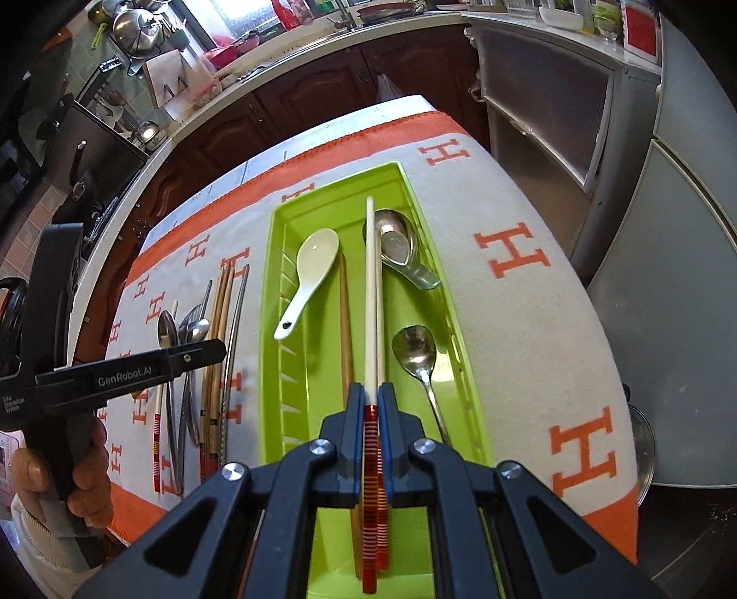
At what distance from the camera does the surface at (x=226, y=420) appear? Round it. 21cm
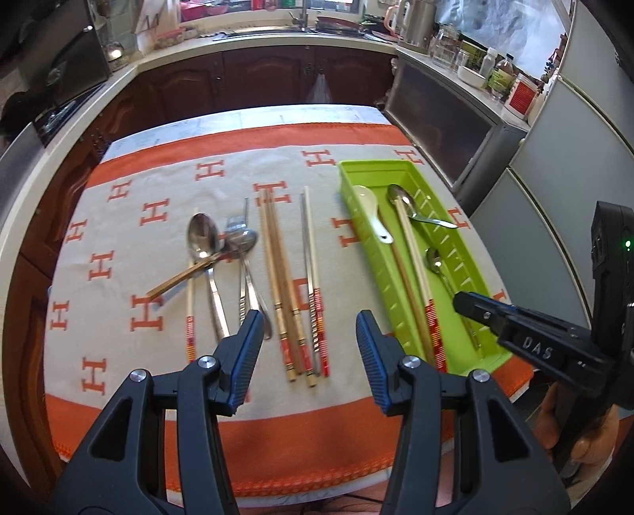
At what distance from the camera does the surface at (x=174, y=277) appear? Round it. 23cm
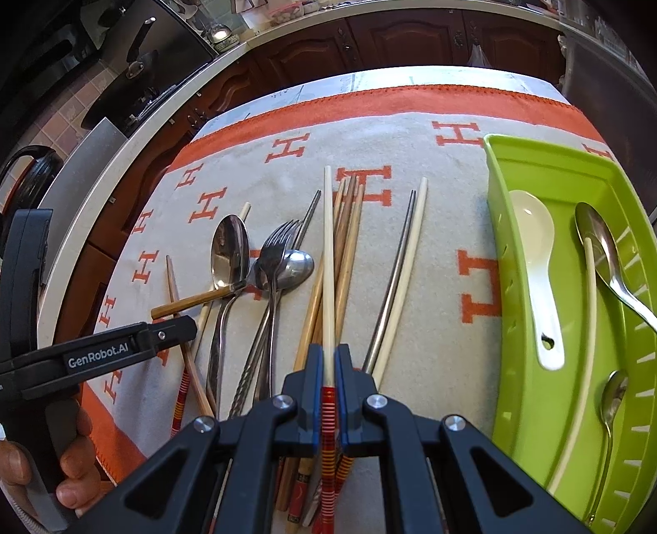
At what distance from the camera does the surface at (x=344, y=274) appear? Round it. 15cm
